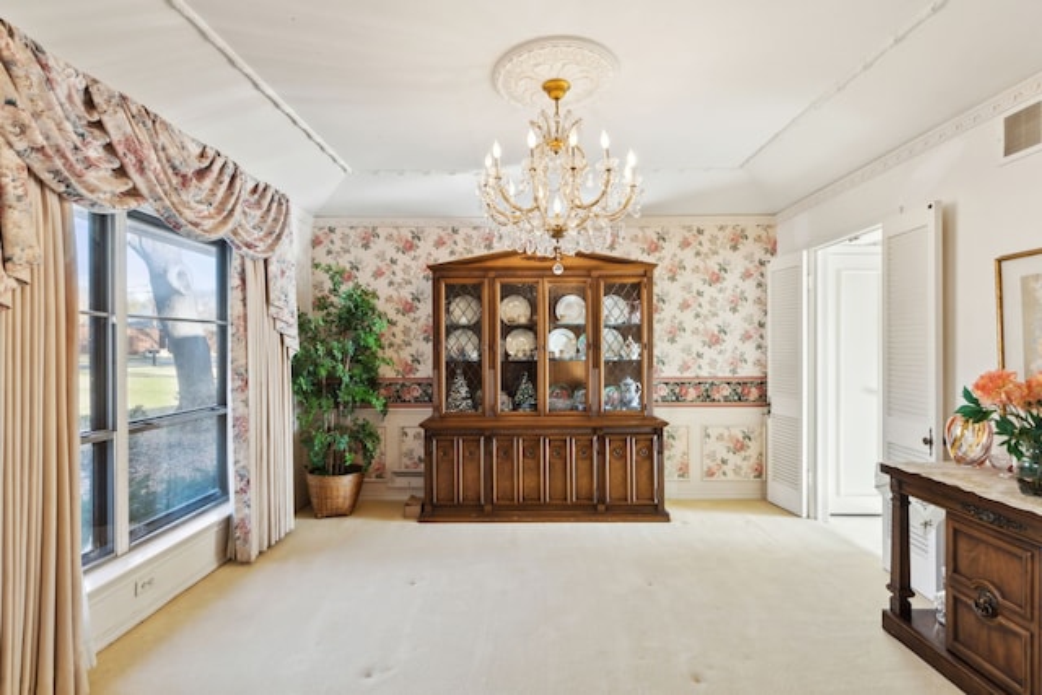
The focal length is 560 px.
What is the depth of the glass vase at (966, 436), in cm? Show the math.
Opposite edges: (958, 414), (958, 463)
Physical span ≈ 21.6 cm
Span in the image = 463 - 414 = 49 px
Depth = focal length × physical span / span in the image = 560 × 21.6 / 49 = 246.9 cm
